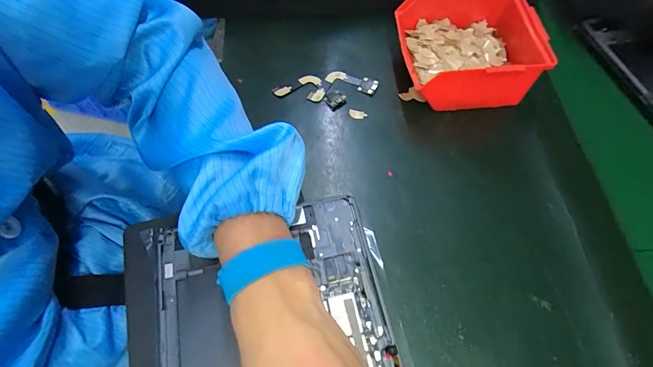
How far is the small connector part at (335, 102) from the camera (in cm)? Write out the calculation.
Edges: (324, 101), (346, 101)
Real size ≈ 2.4 cm
Apparent size = 346 − 324 = 22 px
Focal length ≈ 360 px
Distance = focal length × real size / apparent size = 360 × 2.4 / 22 = 39.3 cm
